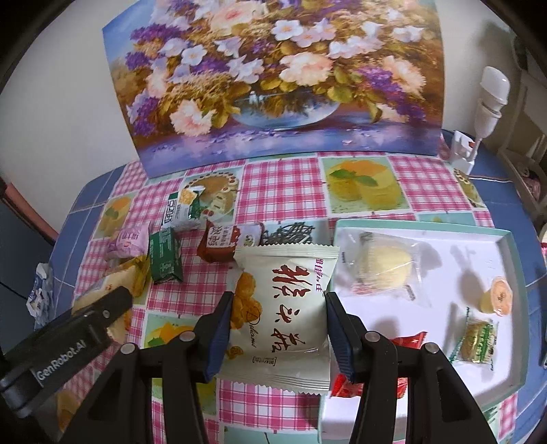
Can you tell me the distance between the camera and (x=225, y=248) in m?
0.24

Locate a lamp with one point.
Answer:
(465,150)

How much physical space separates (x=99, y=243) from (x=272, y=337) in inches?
17.68

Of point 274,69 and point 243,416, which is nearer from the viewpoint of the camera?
point 243,416

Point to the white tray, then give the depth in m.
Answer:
[444, 256], 0.206 m

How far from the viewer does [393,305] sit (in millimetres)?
195

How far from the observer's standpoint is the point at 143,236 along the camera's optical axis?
0.28 meters

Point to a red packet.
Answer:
(407,342)

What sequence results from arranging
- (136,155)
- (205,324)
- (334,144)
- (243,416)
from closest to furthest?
1. (205,324)
2. (243,416)
3. (334,144)
4. (136,155)

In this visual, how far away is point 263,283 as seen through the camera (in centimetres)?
11.2

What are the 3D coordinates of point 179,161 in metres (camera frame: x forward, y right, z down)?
(0.364, -0.194, -0.158)

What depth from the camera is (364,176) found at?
0.29m

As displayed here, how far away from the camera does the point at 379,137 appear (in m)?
0.30

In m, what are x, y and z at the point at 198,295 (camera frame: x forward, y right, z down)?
(0.244, -0.099, 0.069)

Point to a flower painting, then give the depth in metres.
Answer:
(274, 75), 0.245 metres

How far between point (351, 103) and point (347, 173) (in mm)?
118

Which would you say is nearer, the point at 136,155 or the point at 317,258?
the point at 317,258

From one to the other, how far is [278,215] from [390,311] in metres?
0.18

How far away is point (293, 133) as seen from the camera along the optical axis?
314mm

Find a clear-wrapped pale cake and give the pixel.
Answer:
[379, 270]

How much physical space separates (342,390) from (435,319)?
5.21 inches

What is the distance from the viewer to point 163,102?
0.902ft

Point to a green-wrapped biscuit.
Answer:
[477,342]
